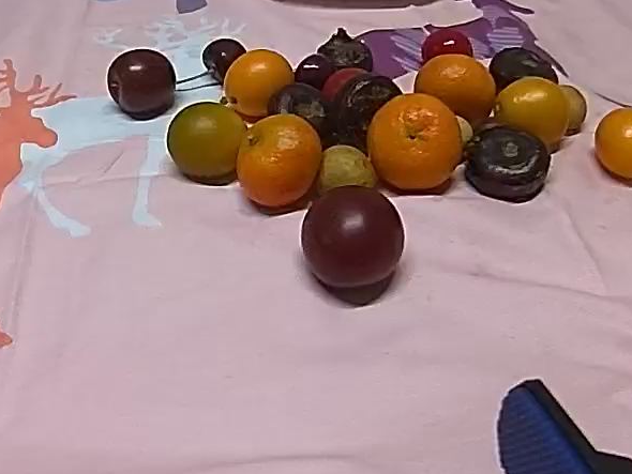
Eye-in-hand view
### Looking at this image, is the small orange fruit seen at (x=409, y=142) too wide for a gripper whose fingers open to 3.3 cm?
Yes

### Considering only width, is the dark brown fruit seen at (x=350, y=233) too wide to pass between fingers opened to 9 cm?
No

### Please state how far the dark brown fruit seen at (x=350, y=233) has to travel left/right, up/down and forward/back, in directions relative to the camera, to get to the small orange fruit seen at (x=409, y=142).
3.5 cm right, 3.9 cm up and 3.9 cm forward

